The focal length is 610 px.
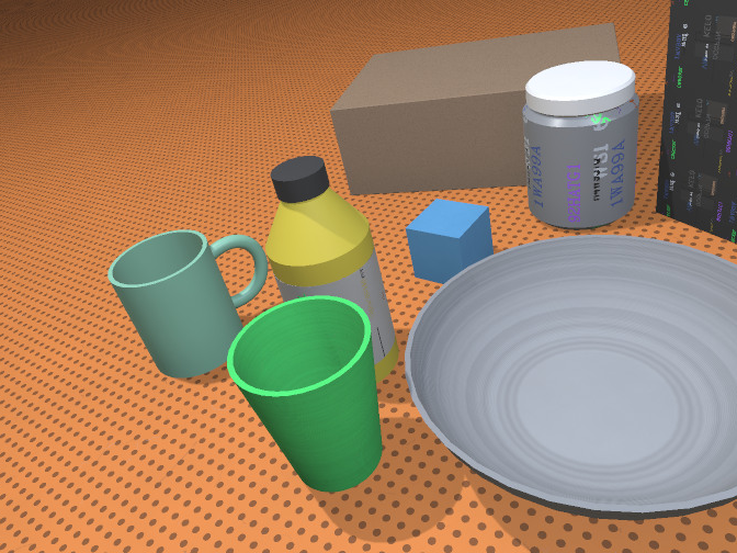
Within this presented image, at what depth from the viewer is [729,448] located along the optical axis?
285 millimetres

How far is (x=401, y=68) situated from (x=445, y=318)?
0.339 m

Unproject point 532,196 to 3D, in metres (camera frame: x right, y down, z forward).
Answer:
(0.131, -0.064, 0.488)

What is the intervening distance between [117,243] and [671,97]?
1.699 feet

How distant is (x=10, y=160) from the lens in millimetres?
938

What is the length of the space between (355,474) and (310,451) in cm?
3.5

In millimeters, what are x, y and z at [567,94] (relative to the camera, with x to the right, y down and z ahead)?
(138, -126, 422)

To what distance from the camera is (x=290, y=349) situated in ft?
1.104

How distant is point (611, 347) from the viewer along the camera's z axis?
364mm

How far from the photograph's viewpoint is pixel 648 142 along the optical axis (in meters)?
0.571

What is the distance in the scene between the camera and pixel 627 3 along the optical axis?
0.946 metres

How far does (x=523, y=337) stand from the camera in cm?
37.9

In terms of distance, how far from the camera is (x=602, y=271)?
0.382 metres

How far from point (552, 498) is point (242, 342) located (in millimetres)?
163

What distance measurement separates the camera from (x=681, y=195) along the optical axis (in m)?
0.447

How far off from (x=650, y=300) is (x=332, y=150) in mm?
433

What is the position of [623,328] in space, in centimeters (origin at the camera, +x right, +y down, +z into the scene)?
(15.4, 3.2, 36.9)
